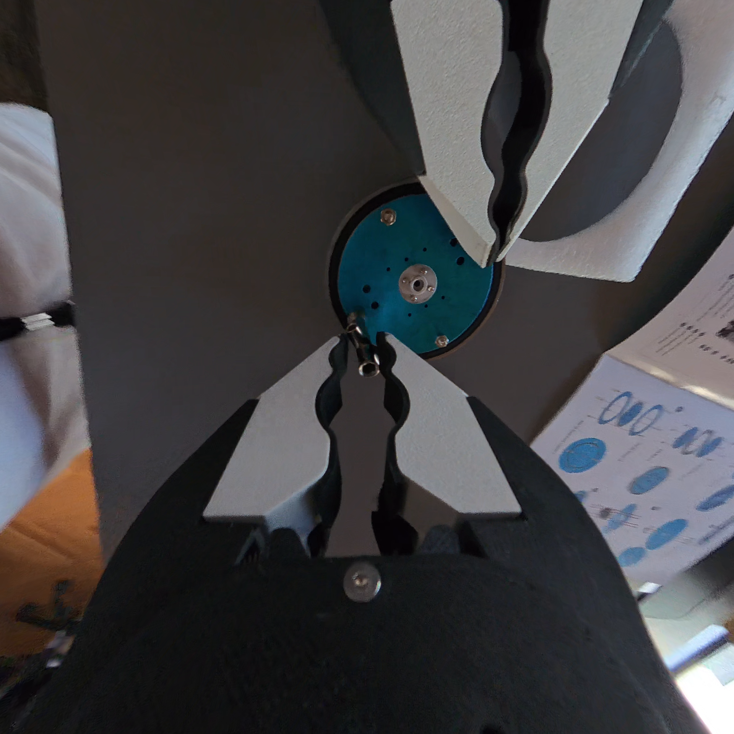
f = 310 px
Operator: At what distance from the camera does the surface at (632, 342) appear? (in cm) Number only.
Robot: 20.7
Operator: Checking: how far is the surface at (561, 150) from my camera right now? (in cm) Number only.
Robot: 10.1
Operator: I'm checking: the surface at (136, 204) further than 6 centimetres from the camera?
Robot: yes
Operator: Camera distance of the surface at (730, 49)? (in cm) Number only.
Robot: 12.3
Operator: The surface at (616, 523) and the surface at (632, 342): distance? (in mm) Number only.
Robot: 209
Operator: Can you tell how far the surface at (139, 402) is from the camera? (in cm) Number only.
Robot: 20.9
